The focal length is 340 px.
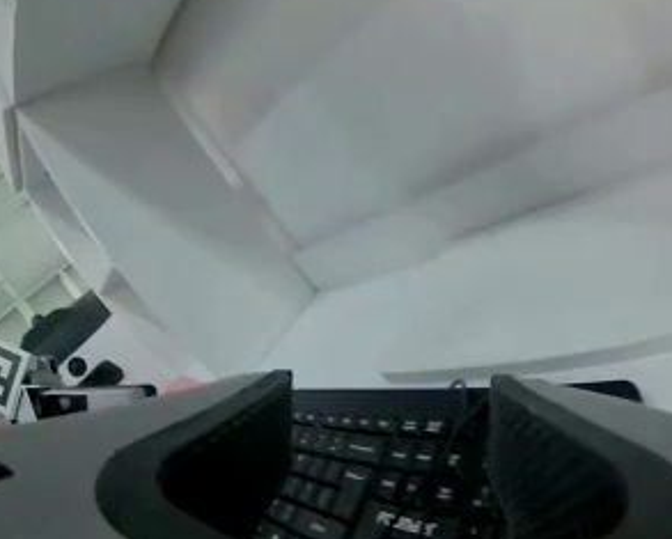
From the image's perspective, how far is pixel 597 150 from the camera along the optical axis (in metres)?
0.26

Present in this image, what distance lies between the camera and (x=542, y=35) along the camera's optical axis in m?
0.23

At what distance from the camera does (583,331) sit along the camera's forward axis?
0.19m

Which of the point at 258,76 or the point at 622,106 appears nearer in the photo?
the point at 622,106

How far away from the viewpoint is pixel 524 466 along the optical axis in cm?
7.6

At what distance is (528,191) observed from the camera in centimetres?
32.4

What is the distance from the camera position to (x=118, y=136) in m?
0.46

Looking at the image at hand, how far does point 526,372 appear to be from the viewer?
0.20 metres

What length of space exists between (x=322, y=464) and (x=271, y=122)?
0.42 meters

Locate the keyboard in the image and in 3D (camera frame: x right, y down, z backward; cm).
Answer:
[354, 485], at (0.8, 13.9, -21.0)

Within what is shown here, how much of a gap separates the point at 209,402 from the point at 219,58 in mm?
516

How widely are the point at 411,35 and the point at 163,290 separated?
44.8 centimetres

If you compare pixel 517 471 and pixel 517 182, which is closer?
pixel 517 471

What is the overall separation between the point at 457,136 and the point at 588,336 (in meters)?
0.25

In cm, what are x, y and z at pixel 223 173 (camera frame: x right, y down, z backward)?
(-19.3, -15.8, -56.7)

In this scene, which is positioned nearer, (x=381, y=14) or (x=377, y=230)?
(x=381, y=14)

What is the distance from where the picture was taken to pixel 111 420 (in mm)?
63

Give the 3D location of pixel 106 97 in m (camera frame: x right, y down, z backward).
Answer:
(-0.359, -0.246, -0.450)
